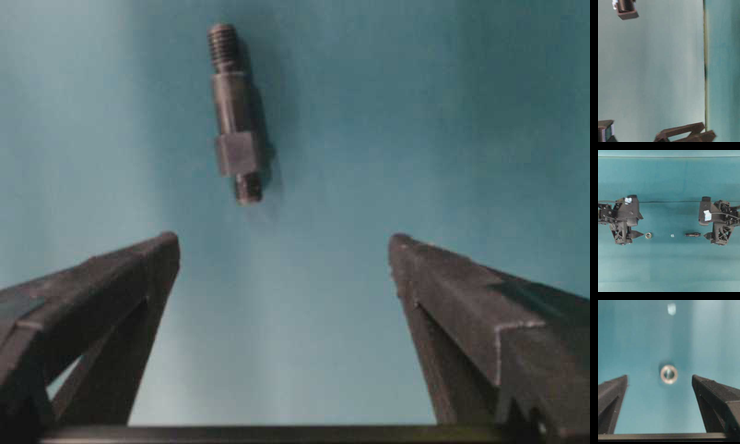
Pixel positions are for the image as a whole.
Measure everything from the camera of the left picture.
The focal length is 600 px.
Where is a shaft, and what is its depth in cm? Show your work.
Position in the image: (236, 115)
Opposite edges: (226, 24), (243, 205)
Apparent size = √((243 - 226)² + (205 - 24)²) = 182 px
Real size ≈ 6.6 cm
Distance = focal length · real size / apparent size = 600 · 6.6 / 182 = 21.8 cm
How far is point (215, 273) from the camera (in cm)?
24.4
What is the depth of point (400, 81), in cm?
23.1
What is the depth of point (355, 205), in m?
0.240
